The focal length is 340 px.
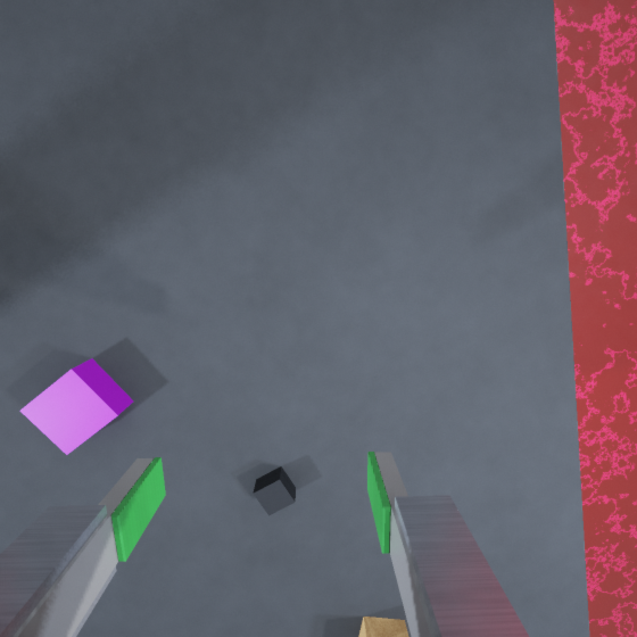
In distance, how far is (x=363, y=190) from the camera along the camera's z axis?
22.5cm

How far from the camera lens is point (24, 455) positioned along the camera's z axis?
258 mm

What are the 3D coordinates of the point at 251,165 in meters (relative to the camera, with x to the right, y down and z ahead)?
(-0.043, -0.100, 0.220)

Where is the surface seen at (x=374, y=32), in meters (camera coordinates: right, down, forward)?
(0.034, -0.174, 0.206)

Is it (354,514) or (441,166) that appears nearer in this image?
(441,166)

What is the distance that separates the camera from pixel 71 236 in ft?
0.740

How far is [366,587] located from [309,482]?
0.381 ft

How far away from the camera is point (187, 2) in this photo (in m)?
0.200

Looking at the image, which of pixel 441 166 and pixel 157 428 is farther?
pixel 157 428

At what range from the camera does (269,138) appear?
0.217 metres

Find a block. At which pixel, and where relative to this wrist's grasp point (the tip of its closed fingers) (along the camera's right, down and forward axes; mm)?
[274, 490], offset (-13, 70, 124)

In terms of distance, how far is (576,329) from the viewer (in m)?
1.241

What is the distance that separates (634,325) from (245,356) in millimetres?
1575

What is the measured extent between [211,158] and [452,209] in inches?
6.43

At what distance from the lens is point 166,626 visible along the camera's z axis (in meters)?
0.297

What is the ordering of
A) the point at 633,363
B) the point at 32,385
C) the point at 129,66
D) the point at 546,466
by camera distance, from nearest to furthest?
the point at 129,66
the point at 32,385
the point at 546,466
the point at 633,363

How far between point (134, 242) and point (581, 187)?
4.638 feet

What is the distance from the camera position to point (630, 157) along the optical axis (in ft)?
3.676
